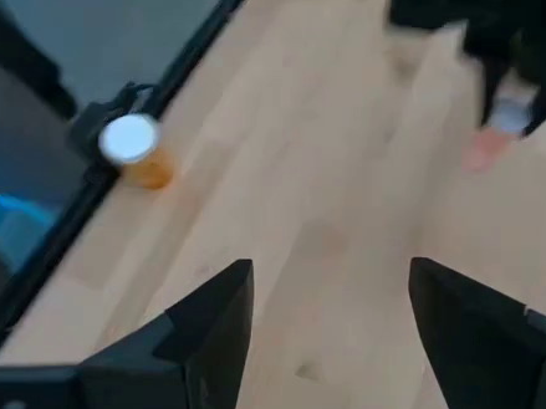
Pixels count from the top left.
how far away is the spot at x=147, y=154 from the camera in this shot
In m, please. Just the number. 0.353
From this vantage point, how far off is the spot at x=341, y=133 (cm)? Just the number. 42.4
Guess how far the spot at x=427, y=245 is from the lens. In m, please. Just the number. 0.365
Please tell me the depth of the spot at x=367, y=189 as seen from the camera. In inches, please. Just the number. 15.5
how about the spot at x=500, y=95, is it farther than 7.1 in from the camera yes
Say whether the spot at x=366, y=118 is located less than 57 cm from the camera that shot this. yes
